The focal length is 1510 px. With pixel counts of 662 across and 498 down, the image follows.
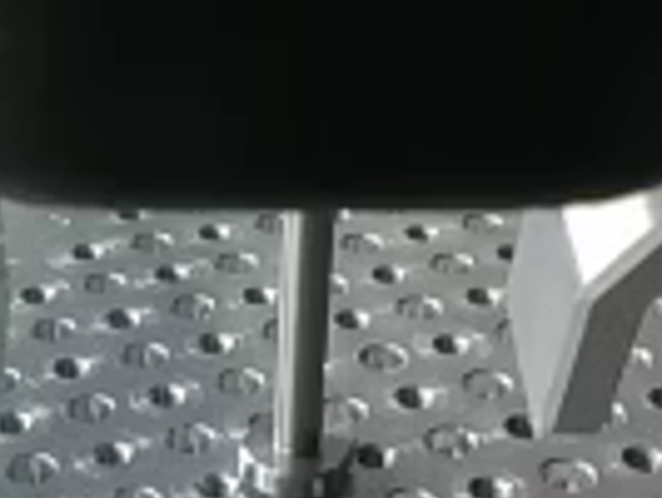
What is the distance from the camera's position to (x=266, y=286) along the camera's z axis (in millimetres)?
309

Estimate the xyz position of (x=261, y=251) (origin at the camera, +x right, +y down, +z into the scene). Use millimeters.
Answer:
(-15, 1, 322)

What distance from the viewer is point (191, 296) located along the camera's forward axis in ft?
0.996

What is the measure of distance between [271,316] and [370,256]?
1.31 inches

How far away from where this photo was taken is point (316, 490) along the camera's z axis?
9.72 inches

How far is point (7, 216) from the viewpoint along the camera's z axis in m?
0.325

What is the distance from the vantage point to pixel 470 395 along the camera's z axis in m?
0.278

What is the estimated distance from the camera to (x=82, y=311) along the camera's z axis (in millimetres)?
296

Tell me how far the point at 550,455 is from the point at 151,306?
0.085 meters

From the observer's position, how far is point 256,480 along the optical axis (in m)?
0.250

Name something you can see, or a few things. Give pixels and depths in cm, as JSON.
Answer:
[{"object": "thin post", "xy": [301, 346], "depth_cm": 23.9}]

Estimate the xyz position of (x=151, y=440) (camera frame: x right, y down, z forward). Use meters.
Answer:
(-0.031, 0.033, 0.260)

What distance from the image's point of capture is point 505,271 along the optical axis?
0.320 metres
